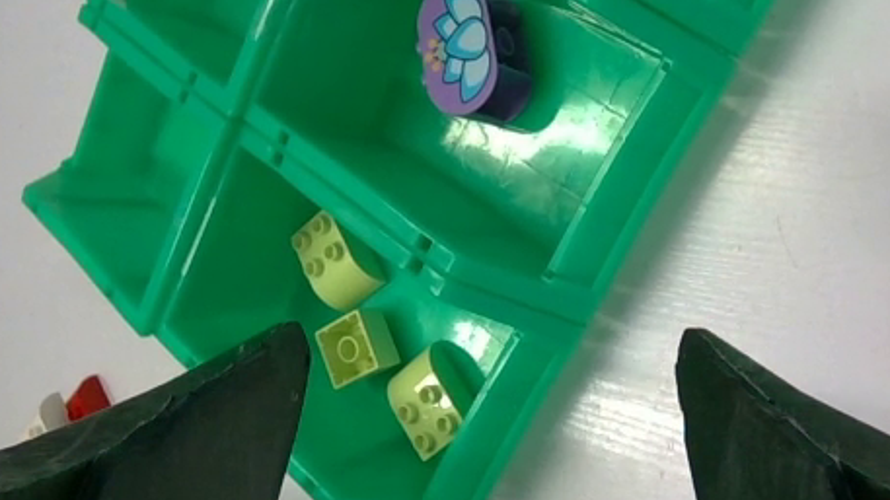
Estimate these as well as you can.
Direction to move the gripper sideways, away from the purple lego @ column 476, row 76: right.
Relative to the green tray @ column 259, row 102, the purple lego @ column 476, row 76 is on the right in the image.
